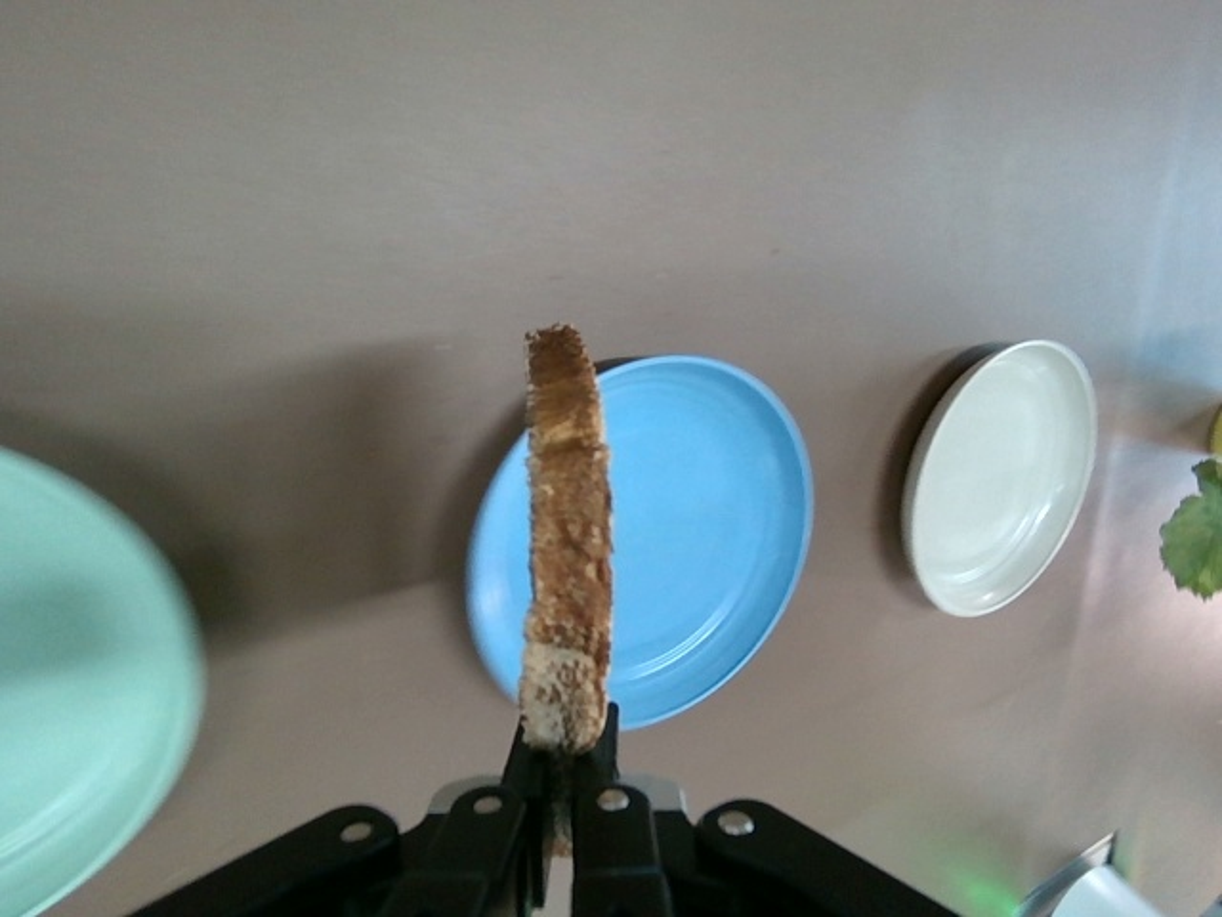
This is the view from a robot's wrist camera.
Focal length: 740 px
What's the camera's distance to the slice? 0.131 metres.
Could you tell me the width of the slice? 0.014 metres.
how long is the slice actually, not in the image 0.085 metres.
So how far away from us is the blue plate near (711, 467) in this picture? 0.403 metres.
